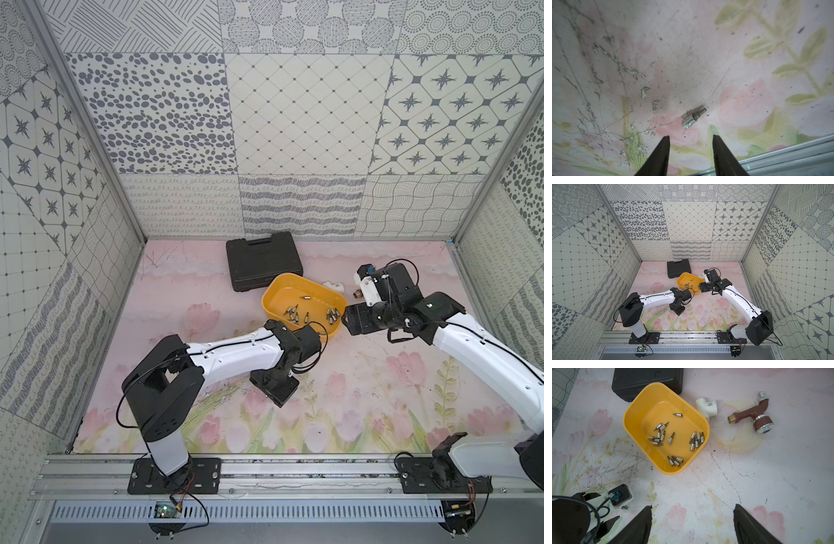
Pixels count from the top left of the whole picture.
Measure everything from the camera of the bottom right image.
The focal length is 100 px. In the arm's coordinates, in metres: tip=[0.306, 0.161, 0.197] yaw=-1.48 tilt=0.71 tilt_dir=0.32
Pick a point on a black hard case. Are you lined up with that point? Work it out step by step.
Black hard case: pixel (646, 378)
Spot straight below the gripper: (705, 489)
Gap right in the image ≈ -0.162 m
Gap up in the image ≈ 0.300 m
Image right, in the arm's axes = (cos(yaw), sin(yaw)) = (cos(-1.48), sin(-1.48)) = (0.091, -0.996)
Image up, in the arm's axes = (-sin(yaw), cos(yaw)) = (0.996, 0.091)
Move = gap right × image right + gap up × image up = -0.162 × (0.091, -0.996) + 0.300 × (0.996, 0.091) = (0.284, 0.189) m
Target = tip + move = (0.306, 0.161) + (0.284, 0.189) = (0.590, 0.350) m
Distance to move = √(0.284² + 0.189²) = 0.341 m
Lined up (within 0.02 m)? 0.341 ≥ 0.02, so no
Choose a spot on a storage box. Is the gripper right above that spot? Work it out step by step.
Storage box: pixel (646, 406)
Spot straight below the gripper: (705, 489)
Gap right in the image ≈ -0.182 m
Gap up in the image ≈ 0.241 m
Image right, in the arm's axes = (cos(yaw), sin(yaw)) = (cos(-1.48), sin(-1.48)) = (0.091, -0.996)
Image up, in the arm's axes = (-sin(yaw), cos(yaw)) = (0.996, 0.091)
Move = gap right × image right + gap up × image up = -0.182 × (0.091, -0.996) + 0.241 × (0.996, 0.091) = (0.223, 0.203) m
Target = tip + move = (0.306, 0.161) + (0.223, 0.203) = (0.529, 0.364) m
Distance to move = √(0.223² + 0.203²) = 0.302 m
Lined up (within 0.02 m)? 0.302 ≥ 0.02, so no
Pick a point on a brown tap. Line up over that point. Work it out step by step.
Brown tap: pixel (754, 414)
Spot straight below the gripper: (705, 489)
Gap right in the image ≈ 0.134 m
Gap up in the image ≈ 0.179 m
Image right, in the arm's axes = (cos(yaw), sin(yaw)) = (cos(-1.48), sin(-1.48)) = (0.091, -0.996)
Image up, in the arm's axes = (-sin(yaw), cos(yaw)) = (0.996, 0.091)
Move = gap right × image right + gap up × image up = 0.134 × (0.091, -0.996) + 0.179 × (0.996, 0.091) = (0.190, -0.117) m
Target = tip + move = (0.306, 0.161) + (0.190, -0.117) = (0.496, 0.044) m
Distance to move = √(0.190² + (-0.117)²) = 0.223 m
Lined up already (within 0.02 m)? 0.223 ≥ 0.02, so no
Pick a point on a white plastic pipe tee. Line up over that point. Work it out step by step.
White plastic pipe tee: pixel (704, 409)
Spot straight below the gripper: (705, 489)
Gap right in the image ≈ 0.007 m
Gap up in the image ≈ 0.201 m
Image right, in the arm's axes = (cos(yaw), sin(yaw)) = (cos(-1.48), sin(-1.48)) = (0.091, -0.996)
Image up, in the arm's axes = (-sin(yaw), cos(yaw)) = (0.996, 0.091)
Move = gap right × image right + gap up × image up = 0.007 × (0.091, -0.996) + 0.201 × (0.996, 0.091) = (0.201, 0.011) m
Target = tip + move = (0.306, 0.161) + (0.201, 0.011) = (0.507, 0.172) m
Distance to move = √(0.201² + 0.011²) = 0.201 m
Lined up already (within 0.02 m)? 0.201 ≥ 0.02, so no
